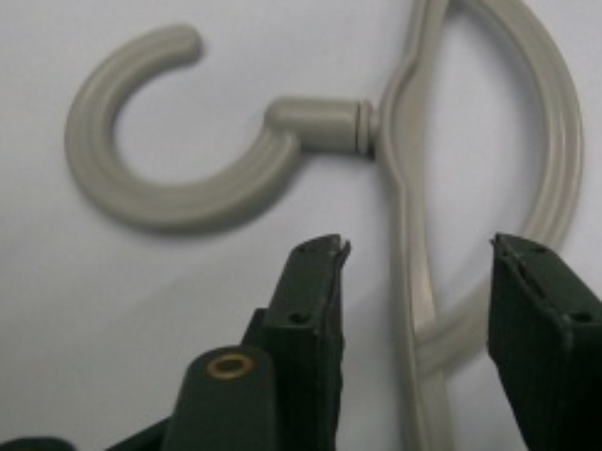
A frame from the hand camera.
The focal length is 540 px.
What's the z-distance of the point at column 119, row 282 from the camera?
13.4 cm
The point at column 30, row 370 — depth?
12.7 cm
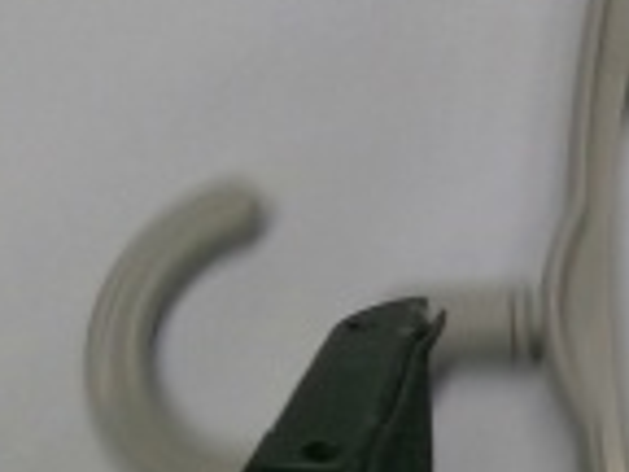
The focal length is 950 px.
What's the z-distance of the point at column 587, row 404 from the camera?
15.8 cm
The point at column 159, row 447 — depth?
17.3 cm
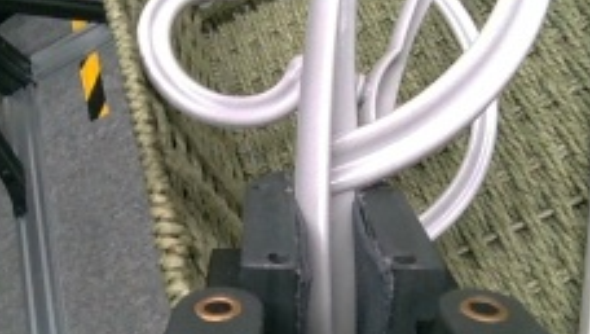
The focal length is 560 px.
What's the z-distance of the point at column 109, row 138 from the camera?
110.3 cm
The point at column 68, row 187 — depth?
108.0 cm
